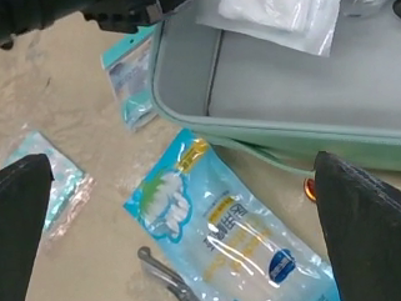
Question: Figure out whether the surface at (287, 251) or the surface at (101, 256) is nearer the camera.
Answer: The surface at (287, 251)

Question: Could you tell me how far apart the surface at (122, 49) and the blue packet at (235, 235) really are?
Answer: 21.6 centimeters

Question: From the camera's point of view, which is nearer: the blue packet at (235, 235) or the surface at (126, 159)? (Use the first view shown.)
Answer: The blue packet at (235, 235)

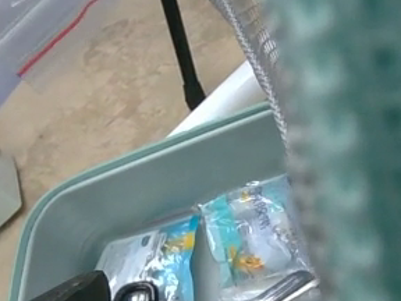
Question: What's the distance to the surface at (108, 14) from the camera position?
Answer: 69.8 centimeters

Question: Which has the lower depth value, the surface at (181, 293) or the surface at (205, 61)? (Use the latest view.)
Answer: The surface at (181, 293)

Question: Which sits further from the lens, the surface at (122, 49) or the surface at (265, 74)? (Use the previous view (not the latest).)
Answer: The surface at (122, 49)

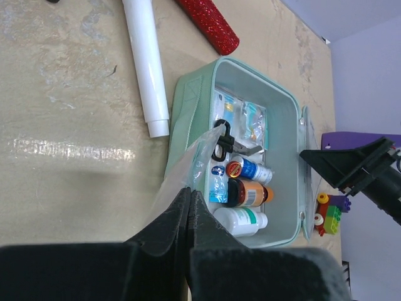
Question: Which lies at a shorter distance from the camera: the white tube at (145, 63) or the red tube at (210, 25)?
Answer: The white tube

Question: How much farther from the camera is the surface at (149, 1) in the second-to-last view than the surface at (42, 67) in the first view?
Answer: 14.9 centimeters

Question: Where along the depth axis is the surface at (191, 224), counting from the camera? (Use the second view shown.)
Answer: 38.7 centimeters

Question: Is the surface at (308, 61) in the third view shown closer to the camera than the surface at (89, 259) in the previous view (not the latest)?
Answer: No

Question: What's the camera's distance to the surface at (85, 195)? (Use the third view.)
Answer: 26.5 centimeters

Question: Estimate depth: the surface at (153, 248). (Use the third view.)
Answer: 6.6 centimeters

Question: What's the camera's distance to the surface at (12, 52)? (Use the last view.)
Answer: 23.1 centimeters

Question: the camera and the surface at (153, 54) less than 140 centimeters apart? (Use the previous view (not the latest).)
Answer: Yes

